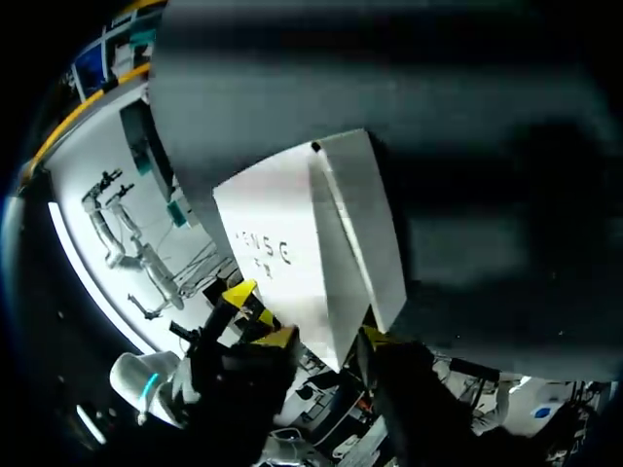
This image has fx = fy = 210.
Can you tell if the surface at column 449, row 343 is more than 30cm away from the camera?
No
Give me the direct distance from the surface at column 183, row 319 to the surface at column 298, row 248. Tell me briefly.
About 340cm apart.
What's the distance between the surface at column 462, row 244 and the surface at column 468, row 305? Tell me briefly.
approx 6cm
